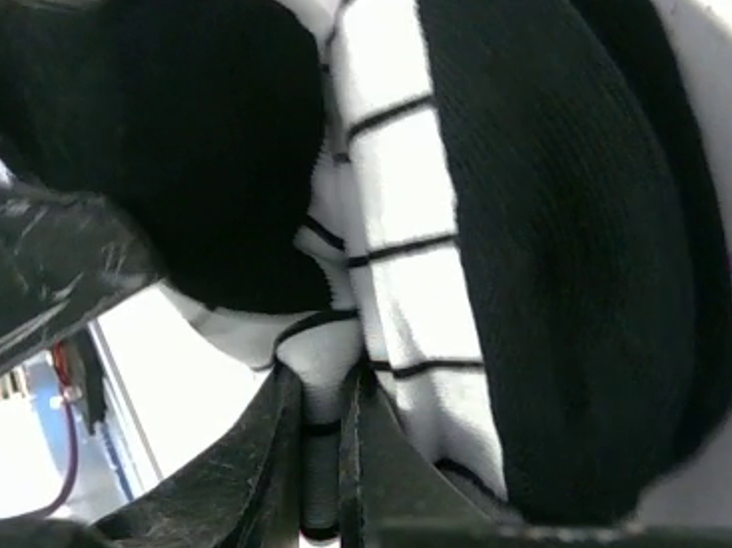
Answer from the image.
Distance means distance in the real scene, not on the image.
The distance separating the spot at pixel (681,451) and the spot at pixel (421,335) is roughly 3.7 cm.
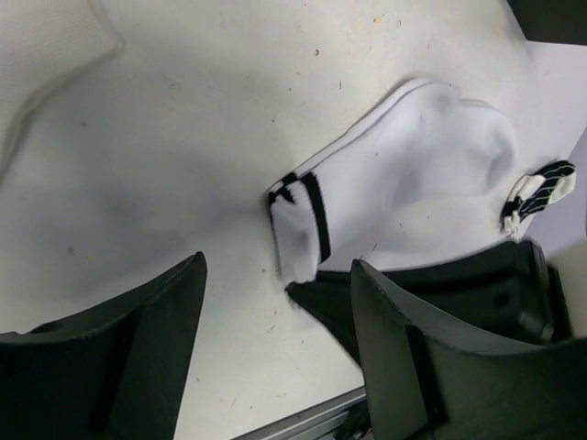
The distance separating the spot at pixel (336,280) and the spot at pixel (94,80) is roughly 14.8 cm.
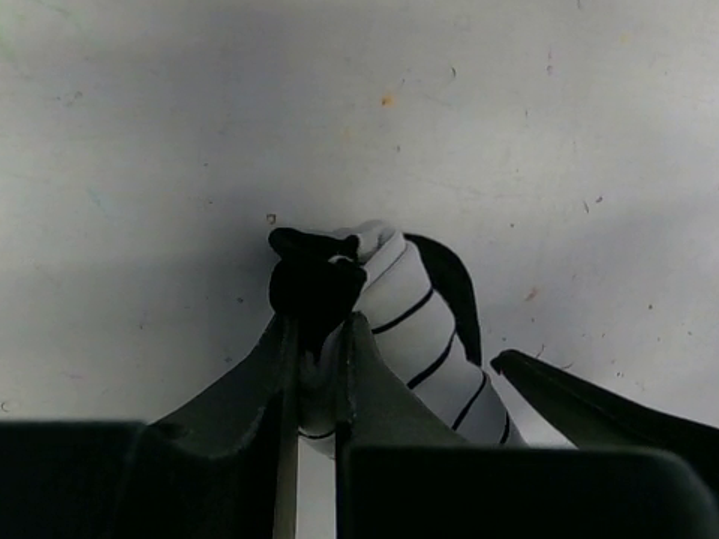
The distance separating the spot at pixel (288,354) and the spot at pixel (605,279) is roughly 15.8 cm.
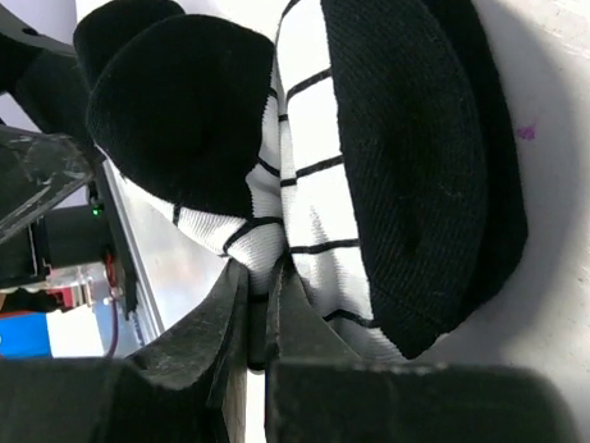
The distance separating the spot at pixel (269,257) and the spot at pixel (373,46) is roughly 6.4 cm.
